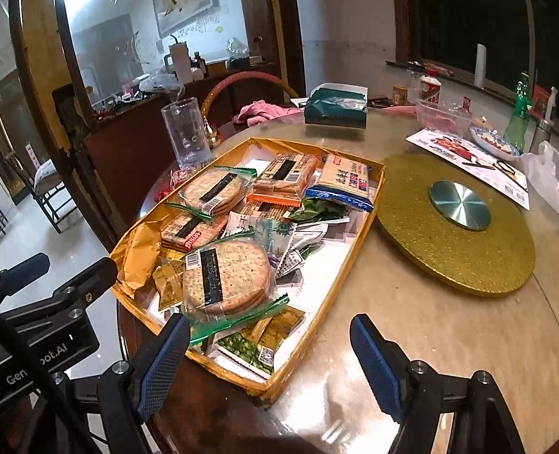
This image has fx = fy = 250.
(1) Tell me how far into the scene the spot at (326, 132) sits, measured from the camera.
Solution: about 570 millimetres
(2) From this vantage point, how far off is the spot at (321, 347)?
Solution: about 211 millimetres
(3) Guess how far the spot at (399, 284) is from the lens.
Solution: about 254 millimetres
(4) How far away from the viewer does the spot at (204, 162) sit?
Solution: about 441 millimetres
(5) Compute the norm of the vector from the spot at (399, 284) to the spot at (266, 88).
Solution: about 1563 millimetres
